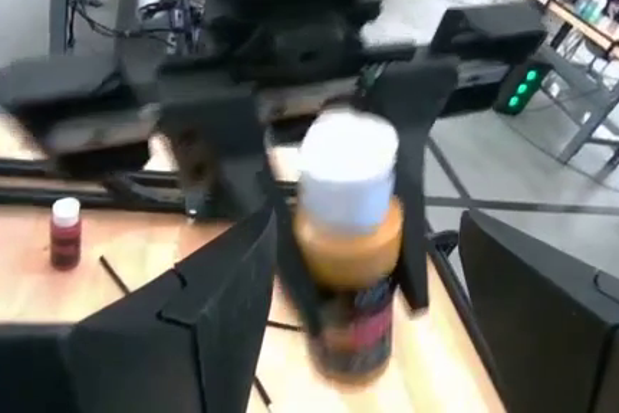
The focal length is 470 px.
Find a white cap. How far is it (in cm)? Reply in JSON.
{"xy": [349, 147], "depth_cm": 12.6}
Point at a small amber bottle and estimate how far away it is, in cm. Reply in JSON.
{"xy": [349, 209], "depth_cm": 12.1}
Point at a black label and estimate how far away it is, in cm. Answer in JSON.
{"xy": [352, 347], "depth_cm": 14.0}
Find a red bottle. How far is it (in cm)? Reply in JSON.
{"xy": [65, 210], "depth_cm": 53.4}
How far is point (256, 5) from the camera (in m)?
0.159
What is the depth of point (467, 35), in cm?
17.6
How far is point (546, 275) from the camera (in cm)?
7.3
